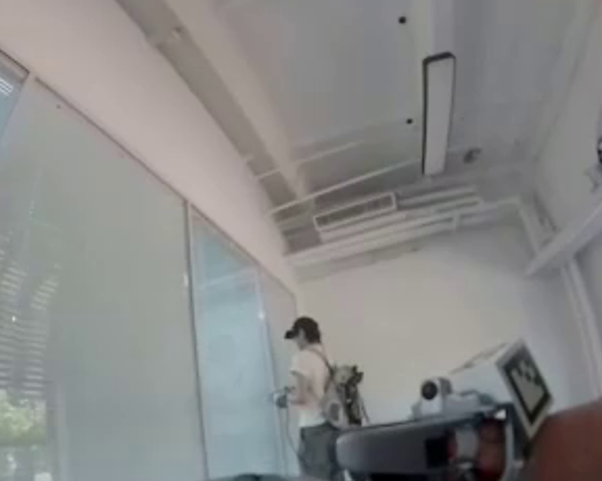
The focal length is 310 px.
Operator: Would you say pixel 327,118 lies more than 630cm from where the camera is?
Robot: no
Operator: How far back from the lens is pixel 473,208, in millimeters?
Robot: Somewhere near 3550mm.
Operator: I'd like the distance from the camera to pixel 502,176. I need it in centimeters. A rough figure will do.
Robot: About 366cm.
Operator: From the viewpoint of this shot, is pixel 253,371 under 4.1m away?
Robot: yes
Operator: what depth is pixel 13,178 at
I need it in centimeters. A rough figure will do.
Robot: Somewhere near 76cm.
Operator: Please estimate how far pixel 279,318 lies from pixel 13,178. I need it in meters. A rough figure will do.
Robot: The distance is about 2.42m.
